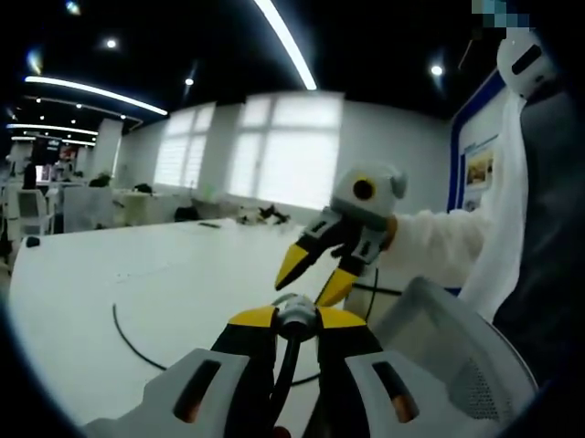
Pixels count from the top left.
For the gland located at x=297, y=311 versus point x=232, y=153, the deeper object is point x=232, y=153.
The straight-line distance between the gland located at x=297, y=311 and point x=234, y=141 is 3.12 meters.
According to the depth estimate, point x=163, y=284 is 0.45 meters from the camera.
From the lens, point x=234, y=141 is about 2.77 meters away.
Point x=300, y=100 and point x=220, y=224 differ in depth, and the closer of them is point x=220, y=224.
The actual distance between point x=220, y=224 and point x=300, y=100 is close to 2.17 meters.
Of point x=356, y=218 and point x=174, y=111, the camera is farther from point x=174, y=111.
